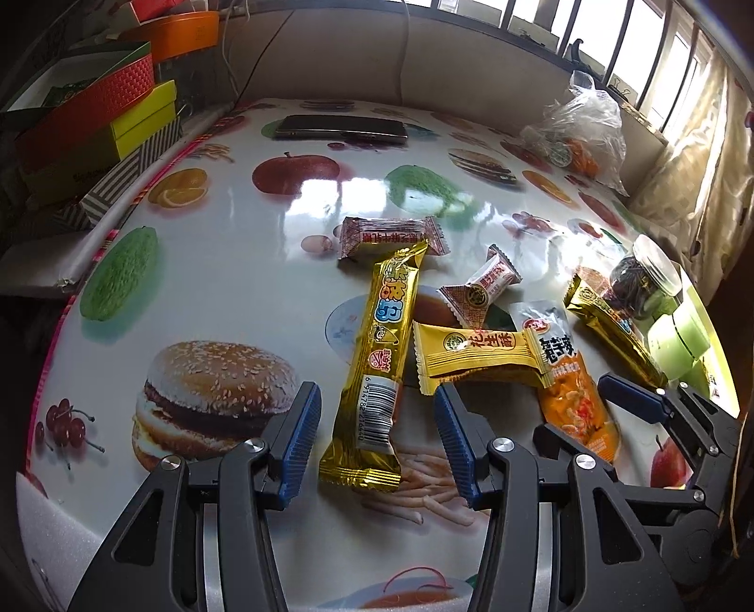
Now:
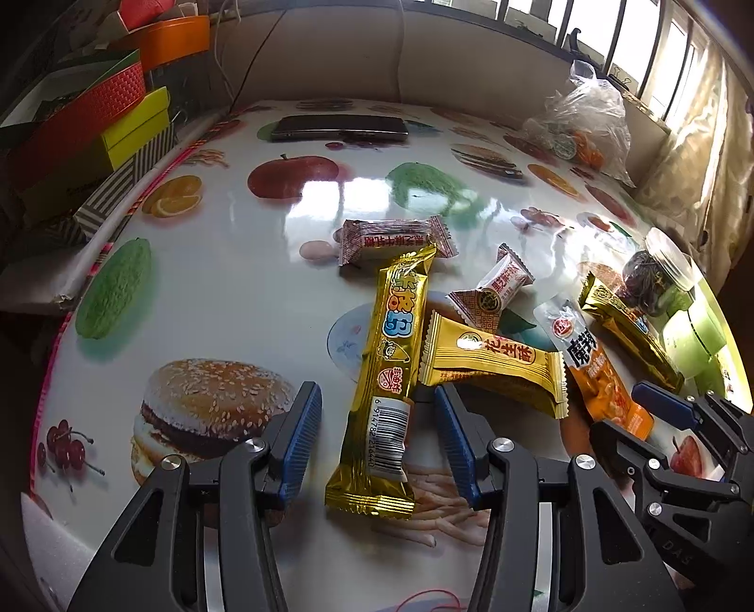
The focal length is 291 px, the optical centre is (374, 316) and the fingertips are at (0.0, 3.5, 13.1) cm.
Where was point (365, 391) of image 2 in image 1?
[356, 370]
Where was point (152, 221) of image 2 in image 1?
[159, 211]
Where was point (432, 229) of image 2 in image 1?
[426, 228]
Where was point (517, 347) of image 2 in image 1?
[498, 335]
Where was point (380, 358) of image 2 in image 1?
[371, 340]
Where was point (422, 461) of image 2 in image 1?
[411, 440]
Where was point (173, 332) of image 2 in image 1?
[178, 315]
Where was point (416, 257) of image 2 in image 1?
[408, 252]
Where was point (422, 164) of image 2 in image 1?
[419, 167]
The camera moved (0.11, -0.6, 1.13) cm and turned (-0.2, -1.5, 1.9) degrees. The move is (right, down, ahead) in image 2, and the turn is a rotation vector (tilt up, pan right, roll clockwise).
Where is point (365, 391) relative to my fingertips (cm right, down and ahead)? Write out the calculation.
In image 1: (356, 370)
Lens distortion: small
Without the rotation = (356, 370) rotated by (0.2, 1.5, -1.9) degrees = (365, 369)
Shift in y = 369 - 391 = -22 px
Pixels from centre = 369 - 316 = 53 px
Depth = (focal length · move down - pixels from centre · move ahead) / shift = (291 · (-0.6) - 53 · 1.13) / (-22) = (-174.6 - 59.89) / (-22) = -234.49 / (-22) = 10.7 cm
Right of the camera = (x - centre x) · depth / focal length = (365 - 374) · 10.7 / 291 = -0.3 cm
Down from the camera = (y - centre y) · depth / focal length = (391 - 316) · 10.7 / 291 = 2.8 cm
From the fingertips = (right, down, depth) - fingertips = (-0.3, 2.8, 10.7) - (0.0, 3.5, 13.1) = (-0.3, -0.7, -2.4) cm
Between the fingers? maybe
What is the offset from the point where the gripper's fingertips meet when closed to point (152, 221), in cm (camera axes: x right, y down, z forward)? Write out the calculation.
In image 1: (159, 211)
Lens distortion: large, but it has little effect on this depth
Without the rotation = (159, 211) rotated by (0.2, 1.5, -1.9) degrees = (167, 219)
Shift in x = 167 - 152 = 15 px
Pixels from centre = 167 - 374 = -207 px
Depth = (focal length · move right - pixels from centre · move ahead) / shift = (291 · 0.11 - (-207) · 1.13) / 15 = (32.01 - (-233.91)) / 15 = 265.92 / 15 = 17.7 cm
Right of the camera ≈ -18.2 cm
Down from the camera ≈ -7.8 cm
From the fingertips = (right, down, depth) - fingertips = (-18.2, -7.8, 17.7) - (0.0, 3.5, 13.1) = (-18.2, -11.3, 4.6) cm
Between the fingers? no
